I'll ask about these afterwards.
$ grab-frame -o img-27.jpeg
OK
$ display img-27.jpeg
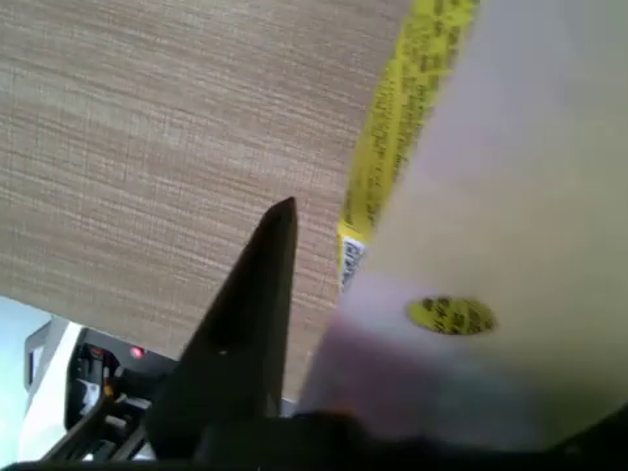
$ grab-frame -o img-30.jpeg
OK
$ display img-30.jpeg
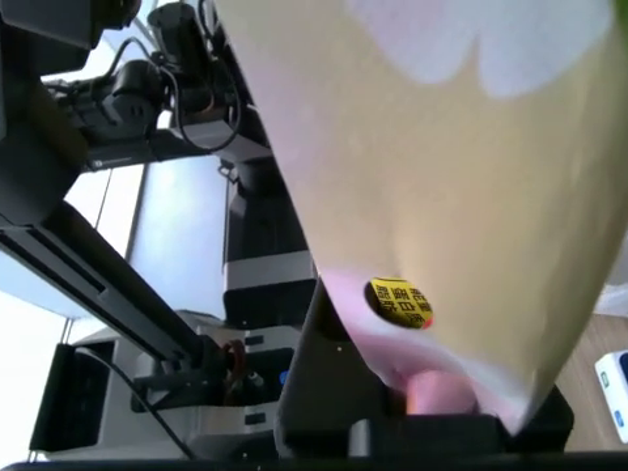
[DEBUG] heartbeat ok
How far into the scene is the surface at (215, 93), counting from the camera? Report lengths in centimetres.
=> approx. 60.9cm
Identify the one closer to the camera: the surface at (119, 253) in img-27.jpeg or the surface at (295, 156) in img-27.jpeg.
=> the surface at (295, 156) in img-27.jpeg
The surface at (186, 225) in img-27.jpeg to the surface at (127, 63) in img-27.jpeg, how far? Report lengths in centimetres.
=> approx. 8.3cm
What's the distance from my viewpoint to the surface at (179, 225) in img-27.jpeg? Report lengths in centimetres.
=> approx. 22.7cm
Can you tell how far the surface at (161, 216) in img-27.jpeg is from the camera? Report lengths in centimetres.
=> approx. 22.9cm
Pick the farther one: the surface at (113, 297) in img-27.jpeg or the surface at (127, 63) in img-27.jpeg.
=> the surface at (113, 297) in img-27.jpeg
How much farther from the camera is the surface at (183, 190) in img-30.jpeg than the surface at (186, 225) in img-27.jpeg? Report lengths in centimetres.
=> 244.4cm
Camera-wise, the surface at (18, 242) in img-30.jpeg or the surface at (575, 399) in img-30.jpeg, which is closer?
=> the surface at (18, 242) in img-30.jpeg
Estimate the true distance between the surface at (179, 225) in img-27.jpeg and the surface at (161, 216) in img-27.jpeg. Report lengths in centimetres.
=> approx. 1.1cm
